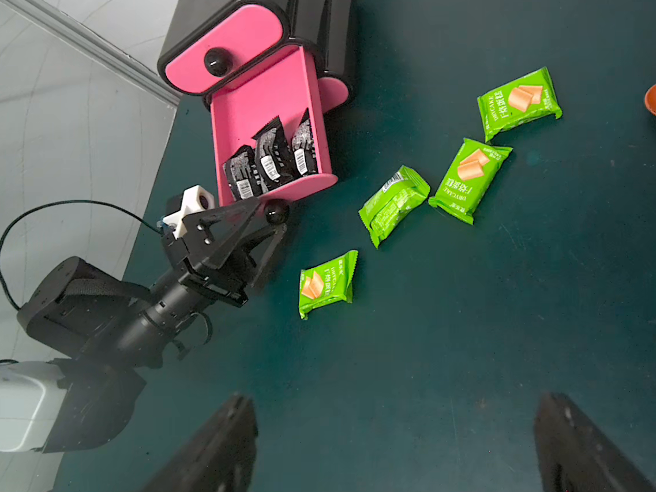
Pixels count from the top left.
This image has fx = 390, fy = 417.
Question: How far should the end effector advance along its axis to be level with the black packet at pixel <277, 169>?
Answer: Approx. 34.3 cm

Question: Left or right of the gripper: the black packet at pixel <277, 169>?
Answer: Left

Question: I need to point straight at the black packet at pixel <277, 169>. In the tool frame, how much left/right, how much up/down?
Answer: Left 12.5 cm and down 7.7 cm

